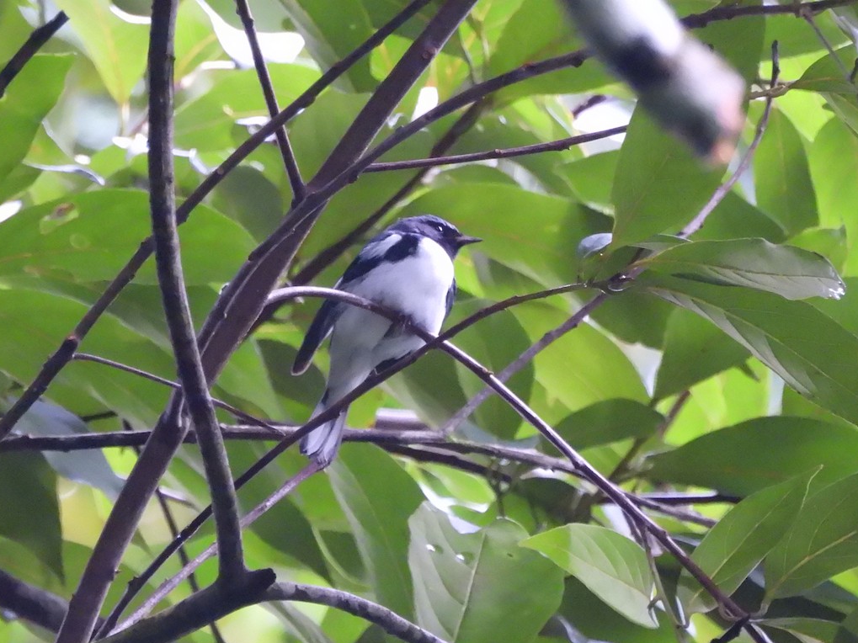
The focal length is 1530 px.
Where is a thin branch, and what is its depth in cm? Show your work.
Pixel: (495, 152)
Endpoints: (364, 171), (625, 132)
Size in pixels = √((625 - 364)² + (171 - 132)²) = 264 px
Physical size ≈ 11.6 cm
Distance from the camera = focal length × physical size / size in pixels = 1530 × 11.6 / 264 = 67.2 cm
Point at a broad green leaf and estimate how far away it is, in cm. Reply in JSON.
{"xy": [812, 358], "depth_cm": 70.8}
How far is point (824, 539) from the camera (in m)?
0.732
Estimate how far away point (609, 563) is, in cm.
72.1
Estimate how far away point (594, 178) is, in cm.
96.0
